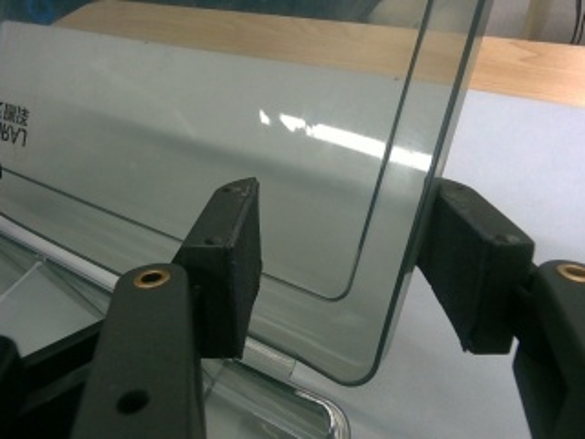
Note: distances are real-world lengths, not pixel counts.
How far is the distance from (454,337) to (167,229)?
0.407ft

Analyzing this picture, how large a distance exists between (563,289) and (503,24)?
1.800 meters

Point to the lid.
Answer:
[202, 138]

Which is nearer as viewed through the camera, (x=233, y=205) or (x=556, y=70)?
(x=233, y=205)

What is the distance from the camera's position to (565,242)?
0.139 metres

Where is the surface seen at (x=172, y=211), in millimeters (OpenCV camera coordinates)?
(-54, -4, 183)

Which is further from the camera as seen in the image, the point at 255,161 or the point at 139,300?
the point at 255,161

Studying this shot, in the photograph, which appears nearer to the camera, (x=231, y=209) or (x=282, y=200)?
(x=231, y=209)

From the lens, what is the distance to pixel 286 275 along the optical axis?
15.0cm

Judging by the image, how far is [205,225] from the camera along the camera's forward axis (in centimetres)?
8.4

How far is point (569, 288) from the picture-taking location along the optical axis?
0.213 ft

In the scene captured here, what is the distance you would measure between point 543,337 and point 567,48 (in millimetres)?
266

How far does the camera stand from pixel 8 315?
0.381ft

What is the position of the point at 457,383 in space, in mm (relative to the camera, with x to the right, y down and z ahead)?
(50, 49, 116)

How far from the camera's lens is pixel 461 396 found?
114mm

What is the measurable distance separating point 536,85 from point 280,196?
178mm

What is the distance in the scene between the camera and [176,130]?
222mm

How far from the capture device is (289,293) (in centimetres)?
14.3
